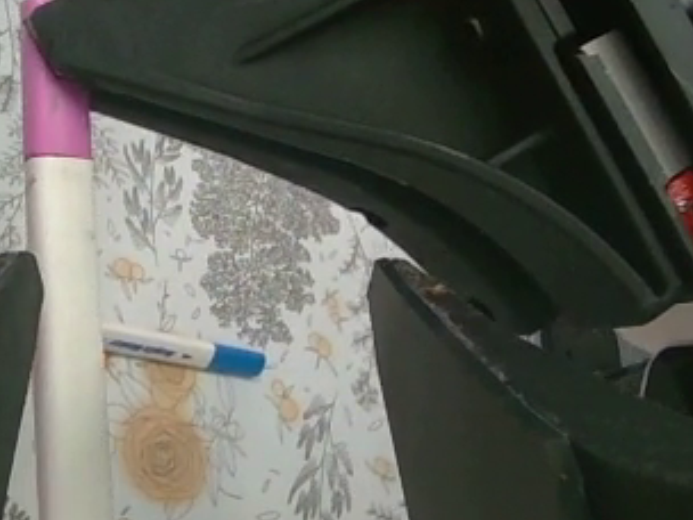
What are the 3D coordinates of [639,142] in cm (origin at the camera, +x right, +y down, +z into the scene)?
(5.1, -2.1, 16.4)

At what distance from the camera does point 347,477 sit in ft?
1.49

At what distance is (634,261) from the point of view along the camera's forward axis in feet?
0.55

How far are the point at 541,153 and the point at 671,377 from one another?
0.06 m

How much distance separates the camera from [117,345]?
0.39m

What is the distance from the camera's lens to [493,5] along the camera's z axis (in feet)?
0.54

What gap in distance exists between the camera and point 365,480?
461mm

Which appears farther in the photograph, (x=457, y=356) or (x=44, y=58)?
(x=44, y=58)

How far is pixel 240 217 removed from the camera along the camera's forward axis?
48.8 centimetres

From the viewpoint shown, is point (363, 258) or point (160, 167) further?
point (363, 258)

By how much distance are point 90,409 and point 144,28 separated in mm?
66

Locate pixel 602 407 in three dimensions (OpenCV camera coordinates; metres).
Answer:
(0.024, 0.014, 0.091)

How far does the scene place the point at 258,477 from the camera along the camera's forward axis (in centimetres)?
41.9

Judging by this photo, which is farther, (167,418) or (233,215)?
(233,215)

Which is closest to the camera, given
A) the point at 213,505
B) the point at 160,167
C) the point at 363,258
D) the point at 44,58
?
the point at 44,58

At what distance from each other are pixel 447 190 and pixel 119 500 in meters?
0.25

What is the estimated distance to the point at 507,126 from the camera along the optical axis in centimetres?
17.2

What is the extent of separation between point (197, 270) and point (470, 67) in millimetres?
298

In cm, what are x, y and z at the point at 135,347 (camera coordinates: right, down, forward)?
(-9.4, 3.9, 39.6)

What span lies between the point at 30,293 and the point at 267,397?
30.8 cm

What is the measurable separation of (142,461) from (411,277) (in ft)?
0.91

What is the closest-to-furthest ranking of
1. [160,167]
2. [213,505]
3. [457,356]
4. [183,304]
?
[457,356]
[213,505]
[183,304]
[160,167]

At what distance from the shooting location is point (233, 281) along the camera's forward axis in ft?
1.52
